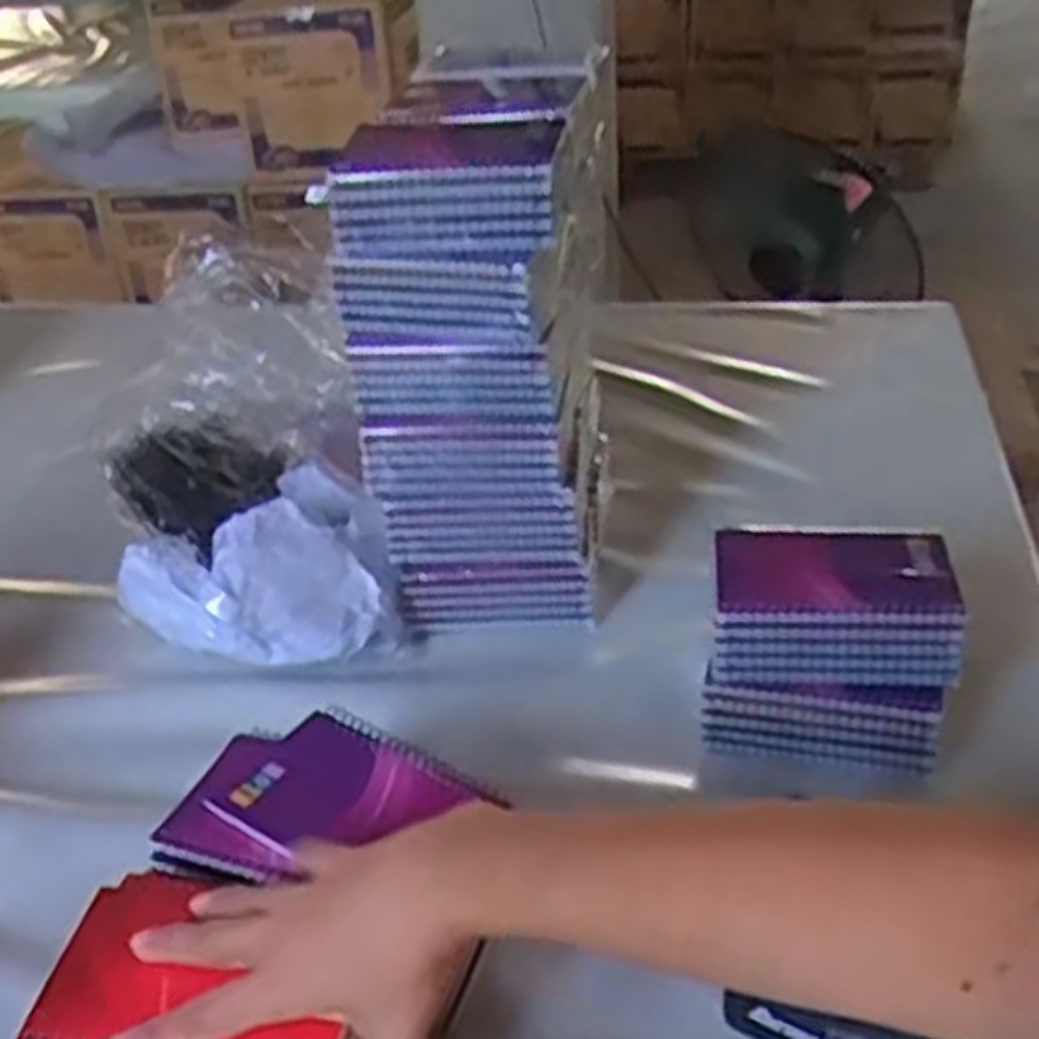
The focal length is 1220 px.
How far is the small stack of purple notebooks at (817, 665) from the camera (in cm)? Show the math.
Opposite edges: (706, 665), (961, 665)
True size ≈ 15.2 cm
Size in pixels = 961 - 706 = 255 px
Depth = focal length × true size / size in pixels = 1220 × 15.2 / 255 = 72.7 cm
